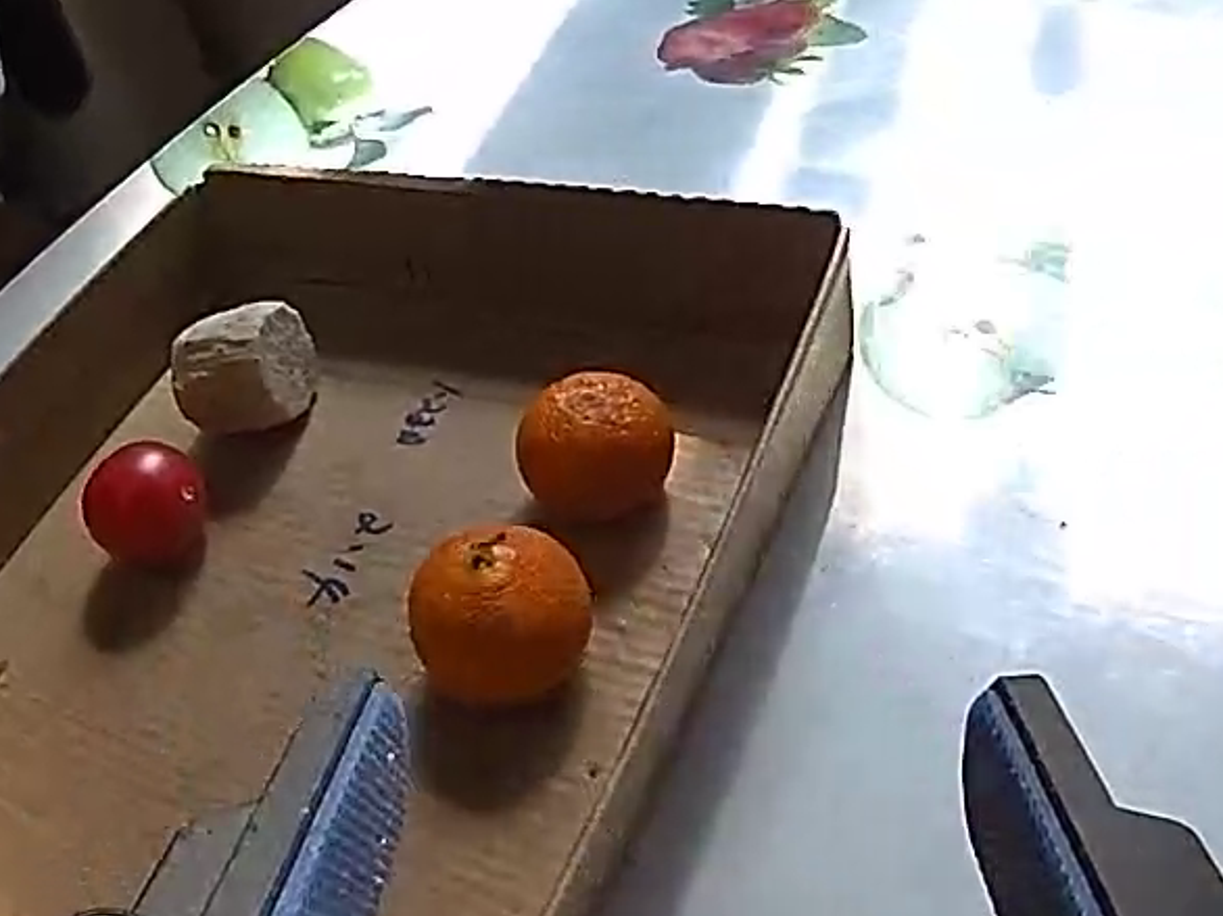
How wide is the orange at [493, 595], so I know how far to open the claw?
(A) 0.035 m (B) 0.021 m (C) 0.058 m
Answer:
A
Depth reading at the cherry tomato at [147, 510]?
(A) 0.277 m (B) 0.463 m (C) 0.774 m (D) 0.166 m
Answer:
A
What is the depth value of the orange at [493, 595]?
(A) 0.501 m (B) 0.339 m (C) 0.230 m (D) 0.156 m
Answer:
C
